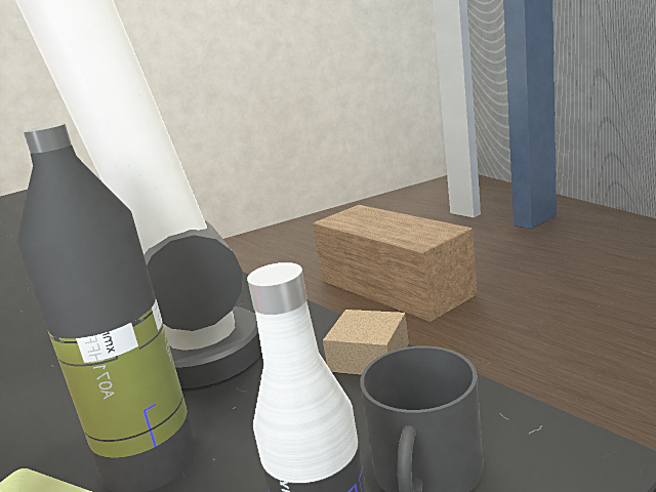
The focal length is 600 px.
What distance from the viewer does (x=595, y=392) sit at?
1.628 metres

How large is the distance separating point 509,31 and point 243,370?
2.308 metres

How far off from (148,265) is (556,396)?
1367 mm

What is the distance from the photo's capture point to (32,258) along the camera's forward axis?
1.459 ft

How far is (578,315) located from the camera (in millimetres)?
2014

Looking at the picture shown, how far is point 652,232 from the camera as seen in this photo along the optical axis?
2.555 m

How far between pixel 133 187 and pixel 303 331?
0.344 metres

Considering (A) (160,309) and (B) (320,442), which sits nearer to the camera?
(B) (320,442)

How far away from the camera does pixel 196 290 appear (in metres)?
0.631

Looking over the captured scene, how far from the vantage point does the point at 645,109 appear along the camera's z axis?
2.583 m

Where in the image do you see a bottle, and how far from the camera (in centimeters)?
(299,395), 32.8 centimeters

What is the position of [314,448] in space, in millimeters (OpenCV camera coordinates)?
(-8, 111, 329)

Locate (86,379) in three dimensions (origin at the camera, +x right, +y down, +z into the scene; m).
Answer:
(-0.192, 0.107, 0.477)

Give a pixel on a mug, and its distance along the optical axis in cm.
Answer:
(428, 431), 43.2 cm

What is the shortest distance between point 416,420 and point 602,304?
1.848 m

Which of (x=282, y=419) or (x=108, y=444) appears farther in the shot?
(x=108, y=444)

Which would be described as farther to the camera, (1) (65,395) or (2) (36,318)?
(2) (36,318)

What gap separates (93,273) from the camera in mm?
449

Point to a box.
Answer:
[363, 339]

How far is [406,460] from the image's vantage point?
1.340 feet
